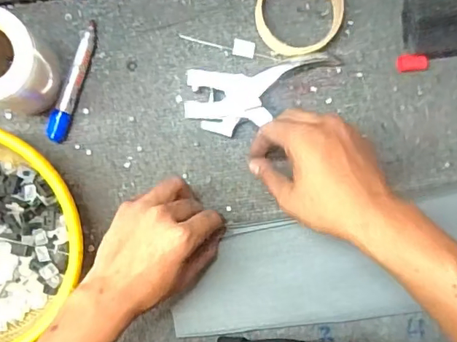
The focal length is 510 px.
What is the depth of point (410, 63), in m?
0.52
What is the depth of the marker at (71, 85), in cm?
52.1
